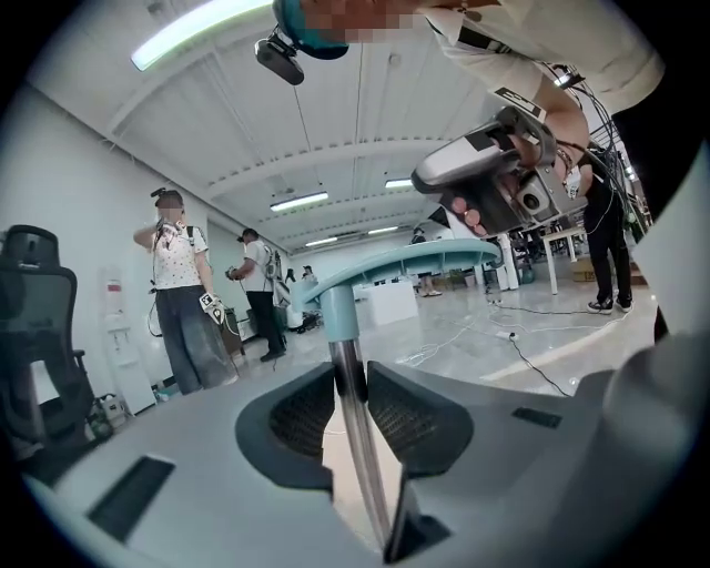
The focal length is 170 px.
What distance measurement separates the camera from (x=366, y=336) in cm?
225.3

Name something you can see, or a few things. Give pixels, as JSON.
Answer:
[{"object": "grip", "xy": [399, 264]}, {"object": "metal shaft", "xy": [353, 444]}]

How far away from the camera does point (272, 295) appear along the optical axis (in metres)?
2.120

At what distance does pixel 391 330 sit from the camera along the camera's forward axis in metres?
2.307

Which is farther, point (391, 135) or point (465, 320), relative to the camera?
point (391, 135)

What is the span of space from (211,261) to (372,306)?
10.130 ft

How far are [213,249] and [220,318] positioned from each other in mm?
2819

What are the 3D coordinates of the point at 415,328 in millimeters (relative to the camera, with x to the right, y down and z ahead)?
(789, 606, 2076)

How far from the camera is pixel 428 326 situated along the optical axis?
2.007m

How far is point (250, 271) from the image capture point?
1964 mm

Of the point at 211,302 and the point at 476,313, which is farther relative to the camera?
the point at 476,313

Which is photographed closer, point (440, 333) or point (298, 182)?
point (440, 333)

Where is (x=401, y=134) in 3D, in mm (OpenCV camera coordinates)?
(814, -2627, 2341)

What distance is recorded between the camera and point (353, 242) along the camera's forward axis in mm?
5801

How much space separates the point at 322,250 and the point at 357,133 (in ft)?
12.808

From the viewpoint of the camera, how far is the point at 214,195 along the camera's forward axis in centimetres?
229.4

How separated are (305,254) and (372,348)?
15.163 ft

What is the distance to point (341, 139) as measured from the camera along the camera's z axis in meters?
2.255
